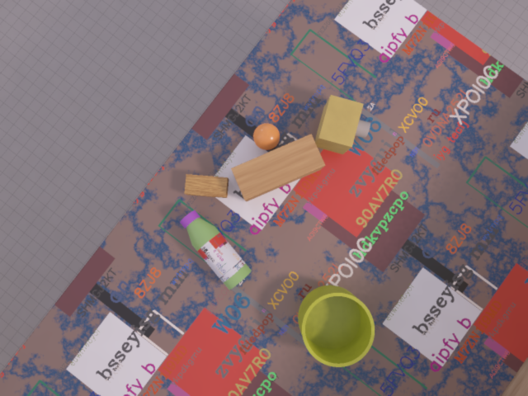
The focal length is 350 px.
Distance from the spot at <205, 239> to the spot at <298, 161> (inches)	7
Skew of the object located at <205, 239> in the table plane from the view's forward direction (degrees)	40
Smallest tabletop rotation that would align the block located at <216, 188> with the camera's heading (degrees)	85
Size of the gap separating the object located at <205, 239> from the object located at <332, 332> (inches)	4
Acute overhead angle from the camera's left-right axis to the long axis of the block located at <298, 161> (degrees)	23
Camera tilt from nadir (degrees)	4
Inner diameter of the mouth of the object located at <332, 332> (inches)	4
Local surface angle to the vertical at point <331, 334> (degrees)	90
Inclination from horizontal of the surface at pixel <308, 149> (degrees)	0
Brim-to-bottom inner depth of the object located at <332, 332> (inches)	2
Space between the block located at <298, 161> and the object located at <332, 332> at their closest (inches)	7
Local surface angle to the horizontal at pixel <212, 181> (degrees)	0
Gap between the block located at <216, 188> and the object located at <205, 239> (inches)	1
